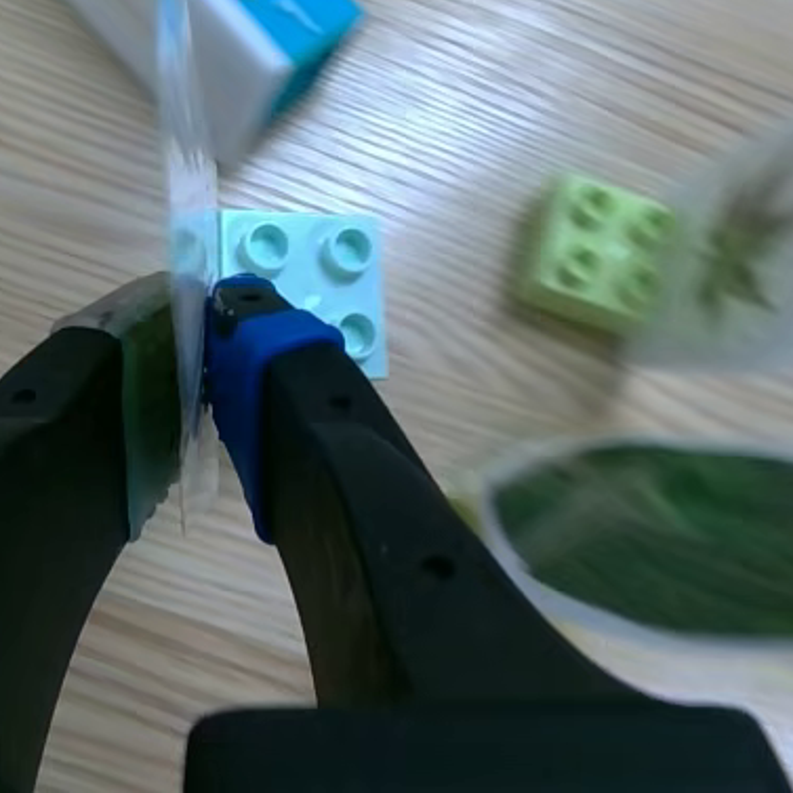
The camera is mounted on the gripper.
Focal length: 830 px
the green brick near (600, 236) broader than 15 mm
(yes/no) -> Yes
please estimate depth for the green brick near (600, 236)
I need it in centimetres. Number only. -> 21.2
